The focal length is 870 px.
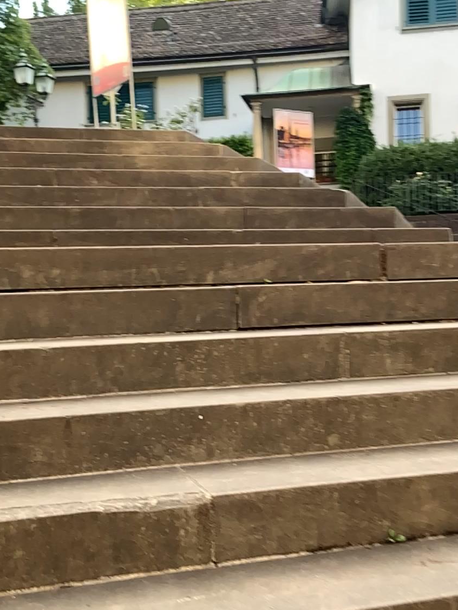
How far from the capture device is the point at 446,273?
10.8ft

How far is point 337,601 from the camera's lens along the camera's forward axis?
1.59 metres

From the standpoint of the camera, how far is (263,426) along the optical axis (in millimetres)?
2293

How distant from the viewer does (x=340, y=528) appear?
195 cm

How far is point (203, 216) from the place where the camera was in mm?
4687

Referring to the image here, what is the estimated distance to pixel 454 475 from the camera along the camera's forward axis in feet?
6.63

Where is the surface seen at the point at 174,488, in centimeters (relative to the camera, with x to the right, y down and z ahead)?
(-12, 41, 195)

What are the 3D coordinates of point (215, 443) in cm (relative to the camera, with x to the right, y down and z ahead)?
(-4, 36, 224)

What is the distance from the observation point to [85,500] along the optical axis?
1879 mm

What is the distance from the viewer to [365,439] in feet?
7.34

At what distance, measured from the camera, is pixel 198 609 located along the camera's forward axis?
5.17ft
